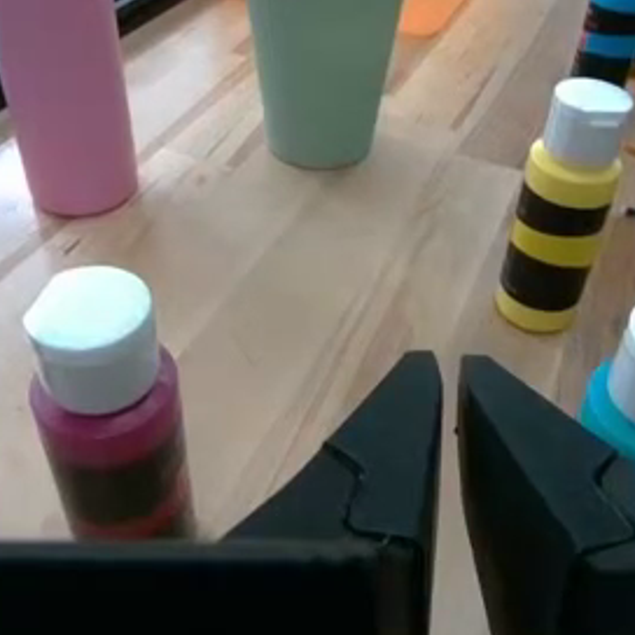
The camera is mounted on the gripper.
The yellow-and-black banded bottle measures 3.2 cm across.
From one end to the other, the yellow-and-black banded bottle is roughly 10.1 cm.
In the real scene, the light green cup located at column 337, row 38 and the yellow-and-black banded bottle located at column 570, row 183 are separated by 13.6 cm, point to point.
